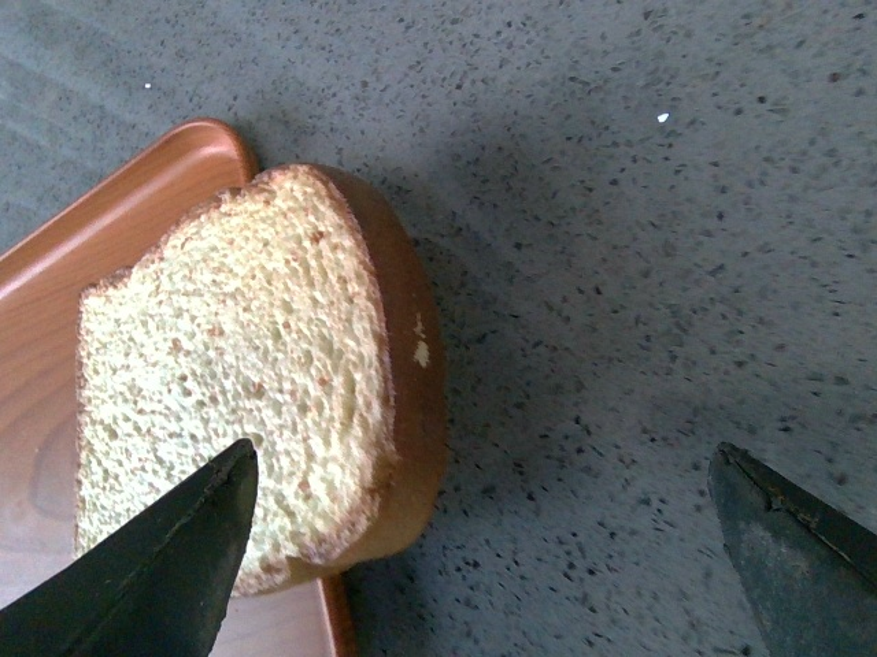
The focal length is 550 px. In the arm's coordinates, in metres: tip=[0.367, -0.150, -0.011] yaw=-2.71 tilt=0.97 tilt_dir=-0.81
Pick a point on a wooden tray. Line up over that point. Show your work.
Wooden tray: pixel (104, 232)
Going straight down, the gripper lands at: (540, 482)
Gap right in the image ≈ -0.179 m
Gap up in the image ≈ 0.107 m
Image right, in the arm's axes = (cos(yaw), sin(yaw)) = (cos(-2.71), sin(-2.71)) = (-0.908, -0.418)
Image up, in the arm's axes = (-sin(yaw), cos(yaw)) = (0.418, -0.908)
Move = gap right × image right + gap up × image up = -0.179 × (-0.908, -0.418) + 0.107 × (0.418, -0.908) = (0.207, -0.022) m
Goal = tip + move = (0.367, -0.150) + (0.207, -0.022) = (0.574, -0.172) m
Distance to move = √(0.207² + (-0.022)²) = 0.208 m
Lined up before the move (within 0.02 m)? 0.208 ≥ 0.02, so no
